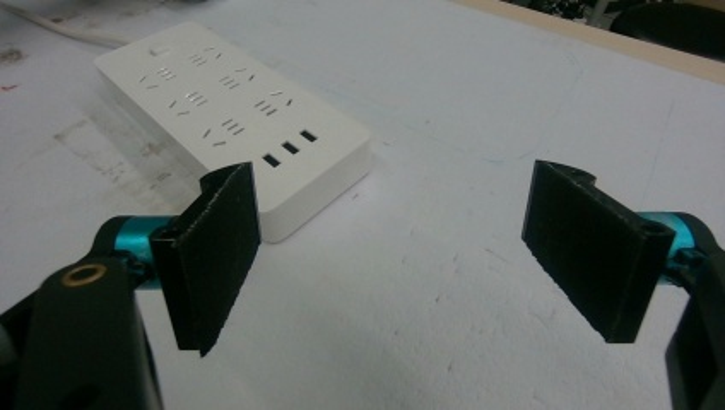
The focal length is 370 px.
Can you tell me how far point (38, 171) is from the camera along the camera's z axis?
247 millimetres

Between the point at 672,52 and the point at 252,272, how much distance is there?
39.6cm

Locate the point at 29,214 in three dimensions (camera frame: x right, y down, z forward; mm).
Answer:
(-202, 5, 225)

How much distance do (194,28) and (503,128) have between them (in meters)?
0.260

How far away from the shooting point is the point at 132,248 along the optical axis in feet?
0.262

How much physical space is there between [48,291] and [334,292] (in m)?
0.136

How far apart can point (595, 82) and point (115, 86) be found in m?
0.367

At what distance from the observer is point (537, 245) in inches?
4.26

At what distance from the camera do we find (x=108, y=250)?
8.0cm

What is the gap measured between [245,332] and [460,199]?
5.59 inches

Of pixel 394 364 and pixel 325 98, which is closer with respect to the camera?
pixel 394 364

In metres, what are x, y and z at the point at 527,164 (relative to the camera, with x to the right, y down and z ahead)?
(0.109, -0.027, 0.243)

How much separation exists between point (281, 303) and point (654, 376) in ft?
0.567

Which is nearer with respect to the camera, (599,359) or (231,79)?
(599,359)

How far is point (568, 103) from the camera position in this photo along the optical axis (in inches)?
11.11

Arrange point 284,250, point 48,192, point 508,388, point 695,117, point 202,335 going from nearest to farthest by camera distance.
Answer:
point 202,335 < point 508,388 < point 284,250 < point 48,192 < point 695,117

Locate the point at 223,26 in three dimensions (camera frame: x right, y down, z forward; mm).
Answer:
(-137, -179, 367)

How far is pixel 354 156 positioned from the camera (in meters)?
0.217

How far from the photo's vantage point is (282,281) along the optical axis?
7.67 inches

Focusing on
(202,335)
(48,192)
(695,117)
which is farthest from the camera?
(695,117)

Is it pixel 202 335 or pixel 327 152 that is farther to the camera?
pixel 327 152

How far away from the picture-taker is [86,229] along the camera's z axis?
0.712 ft

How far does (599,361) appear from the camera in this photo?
16.6cm
